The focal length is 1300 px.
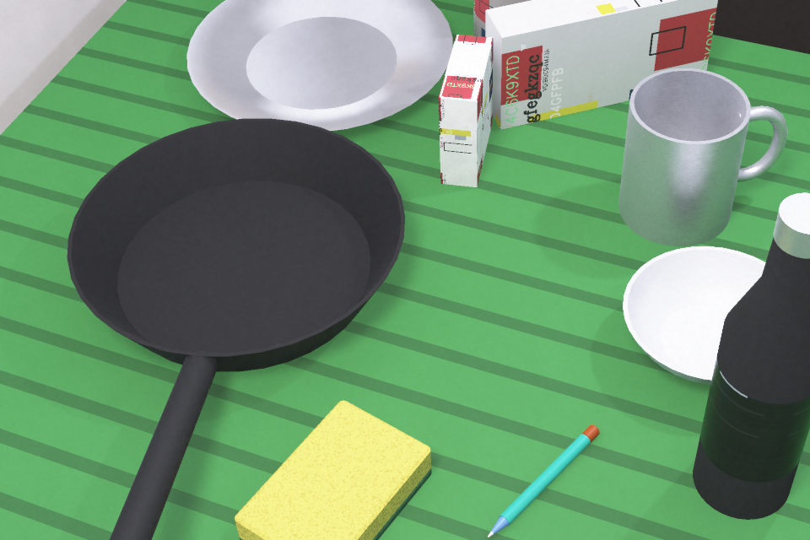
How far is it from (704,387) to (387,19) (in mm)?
467

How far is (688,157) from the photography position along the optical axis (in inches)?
35.24

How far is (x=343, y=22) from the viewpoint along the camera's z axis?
116.0 centimetres

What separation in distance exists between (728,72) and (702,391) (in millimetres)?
347

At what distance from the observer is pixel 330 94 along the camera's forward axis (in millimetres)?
1091

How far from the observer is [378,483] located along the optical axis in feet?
2.595

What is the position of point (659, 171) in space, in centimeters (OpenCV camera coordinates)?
(17.9, -6.9, 91.3)

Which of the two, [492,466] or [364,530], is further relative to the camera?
[492,466]

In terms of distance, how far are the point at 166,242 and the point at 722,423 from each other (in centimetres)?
44.1

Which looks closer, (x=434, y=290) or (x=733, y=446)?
(x=733, y=446)

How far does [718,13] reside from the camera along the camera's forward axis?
134.0 centimetres

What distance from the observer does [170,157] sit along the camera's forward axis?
39.35 inches

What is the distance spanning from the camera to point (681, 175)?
90.8 cm

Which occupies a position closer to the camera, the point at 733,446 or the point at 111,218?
the point at 733,446

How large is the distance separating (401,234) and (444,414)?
136mm

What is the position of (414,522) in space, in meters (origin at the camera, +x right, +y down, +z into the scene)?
(0.006, 0.156, 0.804)

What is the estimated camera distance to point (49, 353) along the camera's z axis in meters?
0.910
